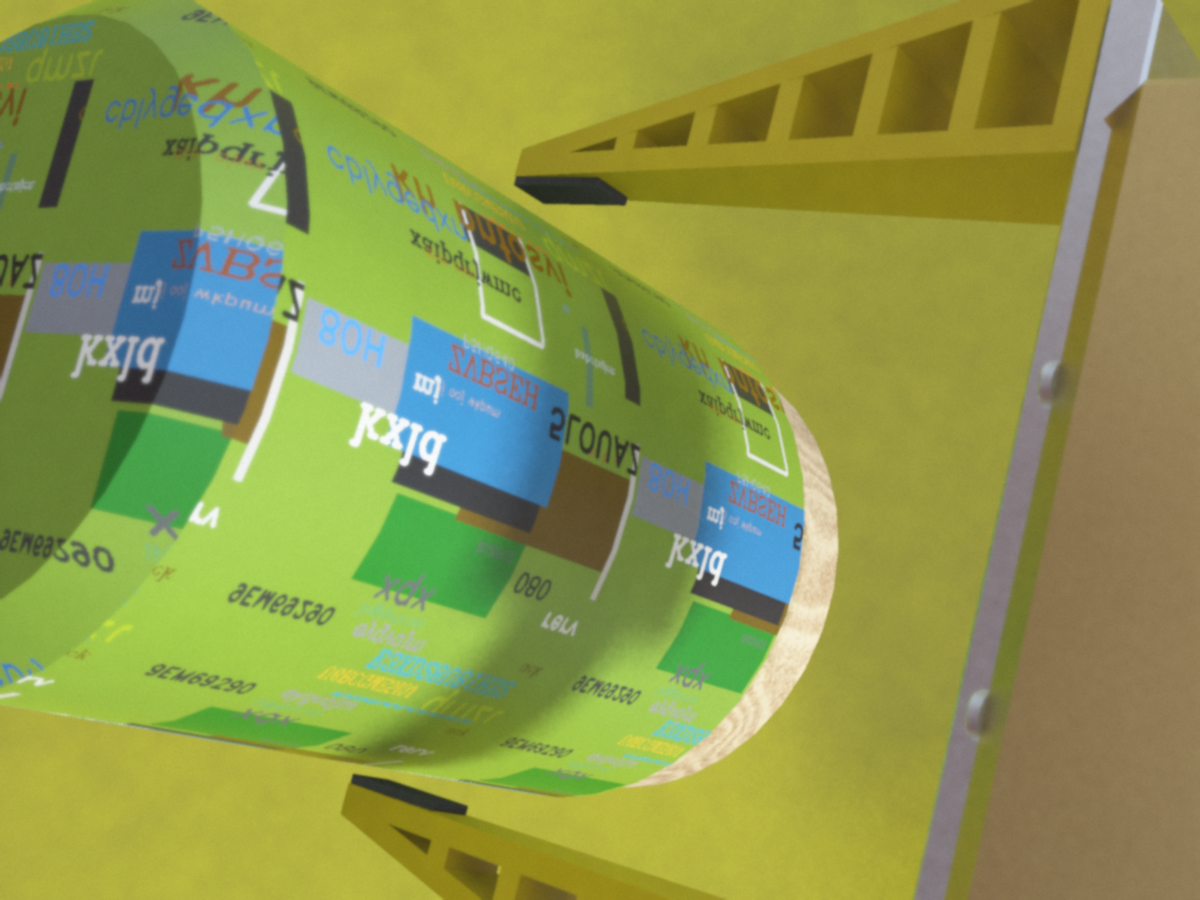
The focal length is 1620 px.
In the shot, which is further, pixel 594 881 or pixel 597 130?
pixel 597 130

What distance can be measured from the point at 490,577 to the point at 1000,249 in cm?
140.1

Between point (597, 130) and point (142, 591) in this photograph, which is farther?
point (597, 130)

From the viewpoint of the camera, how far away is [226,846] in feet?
4.406

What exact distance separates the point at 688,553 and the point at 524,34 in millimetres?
1427

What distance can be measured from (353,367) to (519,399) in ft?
0.092

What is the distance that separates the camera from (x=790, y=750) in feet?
4.521

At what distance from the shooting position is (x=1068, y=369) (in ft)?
0.526

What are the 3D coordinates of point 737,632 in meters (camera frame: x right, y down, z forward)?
(0.020, 0.027, 0.241)

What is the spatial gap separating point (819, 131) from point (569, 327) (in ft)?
0.133

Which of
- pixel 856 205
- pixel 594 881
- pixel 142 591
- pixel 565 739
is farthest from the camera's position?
pixel 565 739

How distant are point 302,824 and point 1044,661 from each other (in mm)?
1267

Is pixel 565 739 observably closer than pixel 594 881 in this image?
No

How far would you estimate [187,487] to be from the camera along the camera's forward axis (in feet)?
0.534

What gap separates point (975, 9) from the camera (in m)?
0.188

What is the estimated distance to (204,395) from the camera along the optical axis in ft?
0.532

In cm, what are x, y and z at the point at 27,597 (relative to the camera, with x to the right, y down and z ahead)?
(-5.9, 1.5, 16.7)

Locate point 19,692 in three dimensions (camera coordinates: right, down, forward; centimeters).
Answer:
(-6.3, 2.6, 17.6)

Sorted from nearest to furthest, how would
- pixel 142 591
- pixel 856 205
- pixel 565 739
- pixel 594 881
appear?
pixel 142 591, pixel 594 881, pixel 856 205, pixel 565 739

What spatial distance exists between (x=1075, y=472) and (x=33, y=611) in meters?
0.106

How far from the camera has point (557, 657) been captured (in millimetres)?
215

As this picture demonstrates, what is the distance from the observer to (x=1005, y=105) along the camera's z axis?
19.0 cm

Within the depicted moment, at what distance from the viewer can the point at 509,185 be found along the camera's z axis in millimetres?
1536
